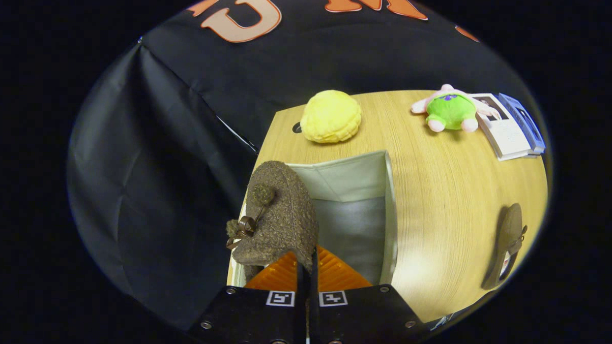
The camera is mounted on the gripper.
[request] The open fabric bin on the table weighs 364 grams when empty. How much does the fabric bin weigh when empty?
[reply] The fabric bin weighs 364 grams when empty.
[request] Tell me: point (441, 190) or the yellow puffy plush at (330, 116), which is nearer the camera?
[reply] Of point (441, 190) and the yellow puffy plush at (330, 116), the one in front from the camera's view is point (441, 190).
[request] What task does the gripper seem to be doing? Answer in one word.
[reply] Tidying
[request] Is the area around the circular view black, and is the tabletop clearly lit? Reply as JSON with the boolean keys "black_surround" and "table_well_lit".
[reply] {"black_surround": true, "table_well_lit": true}
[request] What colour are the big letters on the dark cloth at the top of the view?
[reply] Orange and white
[request] Give the depth of point (171, 198) relative to the camera.
[reply] In this image, the depth of point (171, 198) is roughly 50.3 cm.
